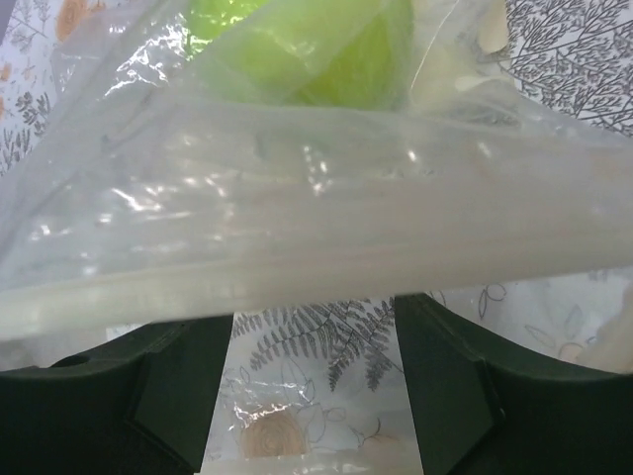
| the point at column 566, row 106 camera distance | 5.3 inches |
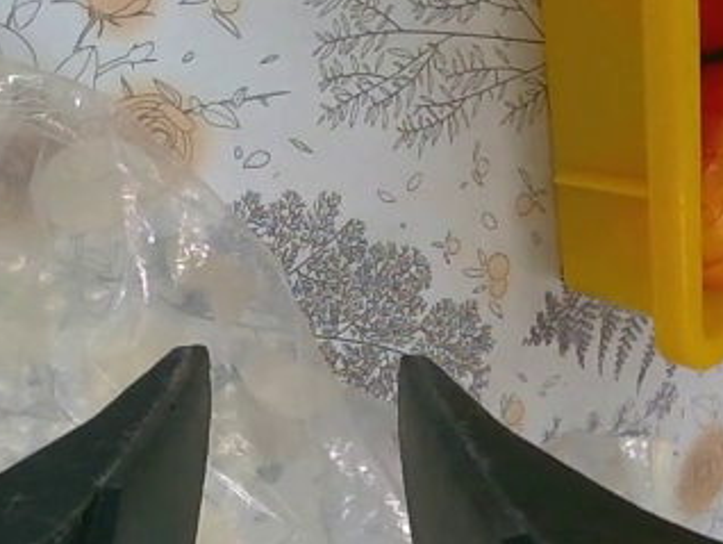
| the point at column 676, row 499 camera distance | 16.9 inches |
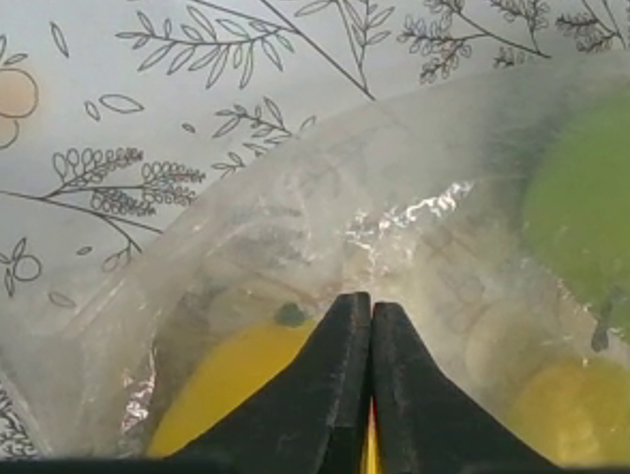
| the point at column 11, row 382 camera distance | 7.3 inches |
